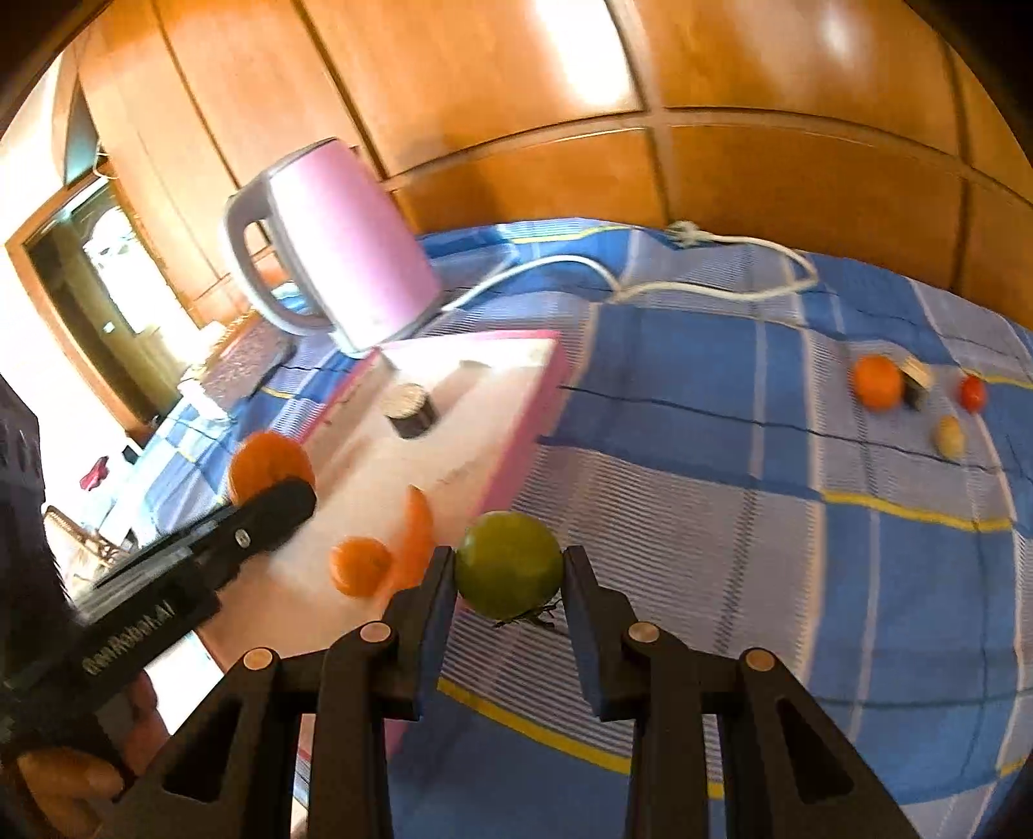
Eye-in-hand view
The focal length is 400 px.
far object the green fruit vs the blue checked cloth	the blue checked cloth
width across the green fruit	0.031 m
